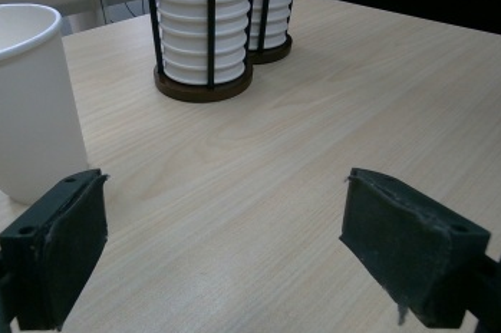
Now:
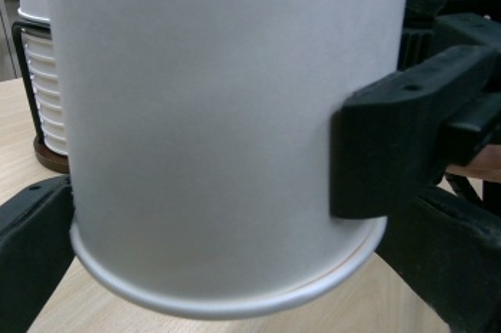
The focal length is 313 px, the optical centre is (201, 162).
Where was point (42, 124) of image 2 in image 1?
[163, 53]
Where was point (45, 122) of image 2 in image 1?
[167, 51]
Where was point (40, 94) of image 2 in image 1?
[166, 20]
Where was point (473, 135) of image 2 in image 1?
moved
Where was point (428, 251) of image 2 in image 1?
on the gripper
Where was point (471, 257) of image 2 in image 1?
on the gripper
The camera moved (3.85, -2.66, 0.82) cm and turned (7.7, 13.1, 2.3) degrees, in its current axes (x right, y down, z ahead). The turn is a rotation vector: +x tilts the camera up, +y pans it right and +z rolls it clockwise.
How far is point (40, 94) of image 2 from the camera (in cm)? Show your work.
Match in image 1: (166, 20)
Lens distortion: small
Corrected for the turn = (166, 20) rotated by (-7.7, -13.1, -2.3) degrees = (89, 65)
Disparity in x = 89 - 40 = 49 px
Pixels from centre = 89 - 201 = -112 px
Depth = (focal length × move right - pixels from centre × move ahead) / disparity = (313 × 3.85 - (-112) × 0.82) / 49 = (1205.05 - (-91.84)) / 49 = 1296.89 / 49 = 26.5 cm
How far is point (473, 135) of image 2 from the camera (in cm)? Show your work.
Match in image 1: it moved, so can't triangulate
Depth by eye ≈ 5.2 cm
